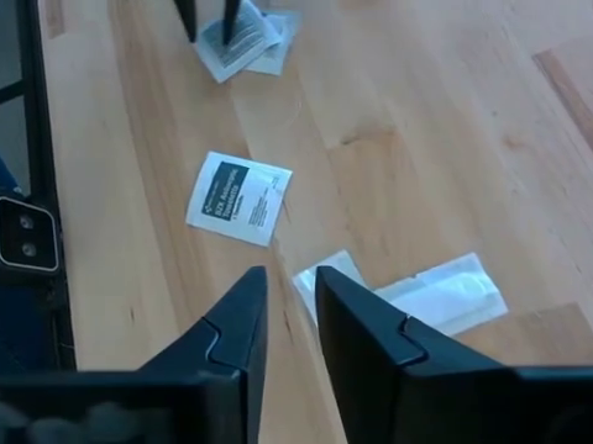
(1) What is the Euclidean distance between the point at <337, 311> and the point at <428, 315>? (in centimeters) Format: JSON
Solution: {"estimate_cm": 14.4}
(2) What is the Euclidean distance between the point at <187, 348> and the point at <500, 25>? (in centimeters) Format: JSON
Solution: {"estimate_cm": 27.8}
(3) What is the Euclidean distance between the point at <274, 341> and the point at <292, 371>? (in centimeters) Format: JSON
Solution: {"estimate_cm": 1.9}
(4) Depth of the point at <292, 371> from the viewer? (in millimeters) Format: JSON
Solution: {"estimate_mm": 218}
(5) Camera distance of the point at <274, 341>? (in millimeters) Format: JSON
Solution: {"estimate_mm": 223}
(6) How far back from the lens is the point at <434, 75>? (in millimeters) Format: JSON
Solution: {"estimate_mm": 254}
